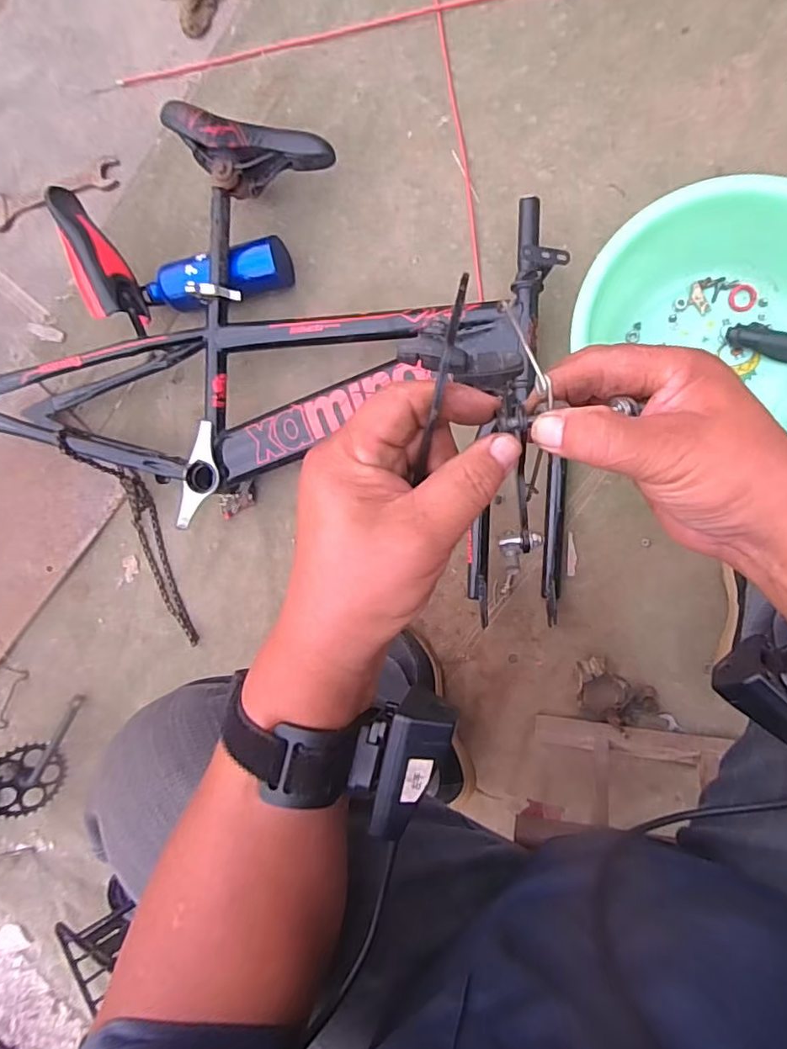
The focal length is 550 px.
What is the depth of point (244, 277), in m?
0.770
